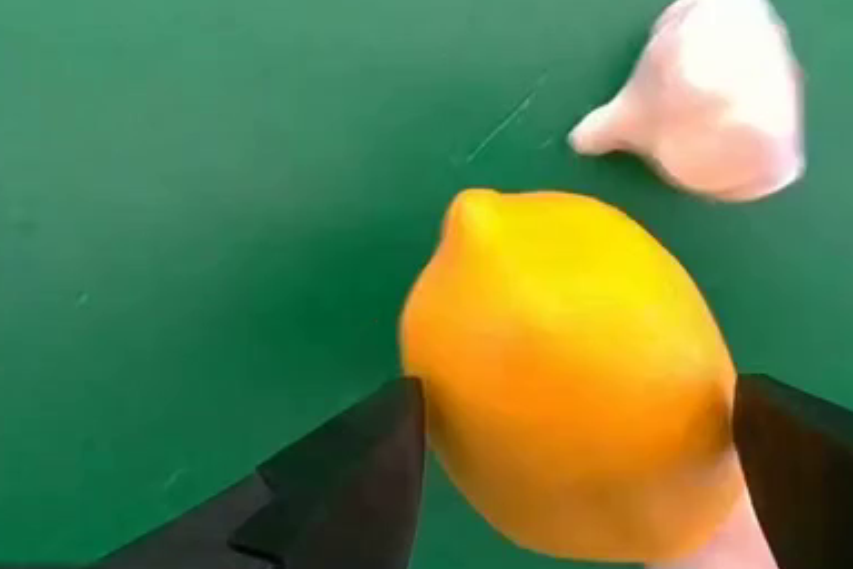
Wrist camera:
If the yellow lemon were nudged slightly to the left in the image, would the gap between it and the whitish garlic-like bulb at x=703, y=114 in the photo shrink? no
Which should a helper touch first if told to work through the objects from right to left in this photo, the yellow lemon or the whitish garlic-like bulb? the whitish garlic-like bulb
